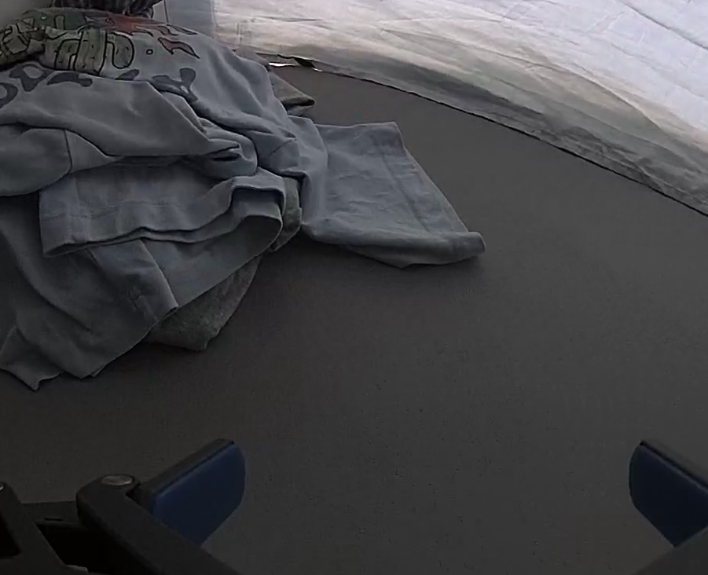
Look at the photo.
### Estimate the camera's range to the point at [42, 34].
35.1 cm

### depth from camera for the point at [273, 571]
25.7 cm

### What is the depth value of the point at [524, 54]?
53.6 cm

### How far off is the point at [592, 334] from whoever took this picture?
37.3 cm

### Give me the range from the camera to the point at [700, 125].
47.5 cm

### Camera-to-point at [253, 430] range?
31.1 cm

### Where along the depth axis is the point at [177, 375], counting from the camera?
33.1 cm

